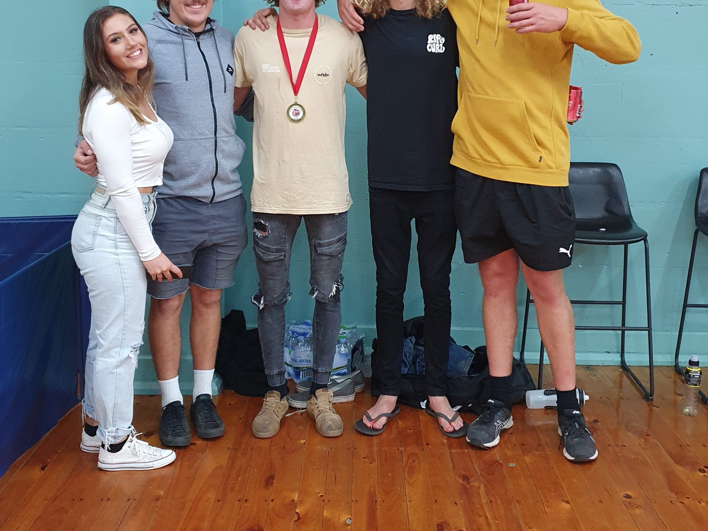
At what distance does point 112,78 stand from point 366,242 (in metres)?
1.40

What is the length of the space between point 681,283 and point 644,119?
77 centimetres

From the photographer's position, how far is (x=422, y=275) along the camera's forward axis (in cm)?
248

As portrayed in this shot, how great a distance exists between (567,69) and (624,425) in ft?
4.34

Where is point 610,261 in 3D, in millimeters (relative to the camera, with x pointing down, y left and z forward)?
(-20, -1165, 3116)

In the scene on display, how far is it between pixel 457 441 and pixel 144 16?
6.34 ft

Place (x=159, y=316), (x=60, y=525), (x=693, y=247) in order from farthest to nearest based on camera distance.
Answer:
1. (x=693, y=247)
2. (x=159, y=316)
3. (x=60, y=525)

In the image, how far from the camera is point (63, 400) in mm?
2616

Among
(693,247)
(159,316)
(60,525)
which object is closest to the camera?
(60,525)

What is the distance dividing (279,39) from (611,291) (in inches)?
73.4

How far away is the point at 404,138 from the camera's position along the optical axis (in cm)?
229

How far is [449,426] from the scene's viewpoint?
2.50 meters

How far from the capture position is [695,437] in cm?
247

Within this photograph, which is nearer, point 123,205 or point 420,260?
point 123,205

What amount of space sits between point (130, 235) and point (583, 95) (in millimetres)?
1970

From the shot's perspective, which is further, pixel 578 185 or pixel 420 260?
pixel 578 185

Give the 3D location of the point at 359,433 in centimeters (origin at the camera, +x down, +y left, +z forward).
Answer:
(61, -2, 252)

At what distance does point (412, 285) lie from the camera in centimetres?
316

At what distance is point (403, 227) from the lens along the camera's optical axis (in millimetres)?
2428

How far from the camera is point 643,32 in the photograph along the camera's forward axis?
2.88 m

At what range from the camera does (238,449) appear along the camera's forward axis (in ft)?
7.90

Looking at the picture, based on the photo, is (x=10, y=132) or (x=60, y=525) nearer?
(x=60, y=525)

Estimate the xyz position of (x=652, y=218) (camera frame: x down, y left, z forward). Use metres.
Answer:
(-0.21, -1.34, 3.08)
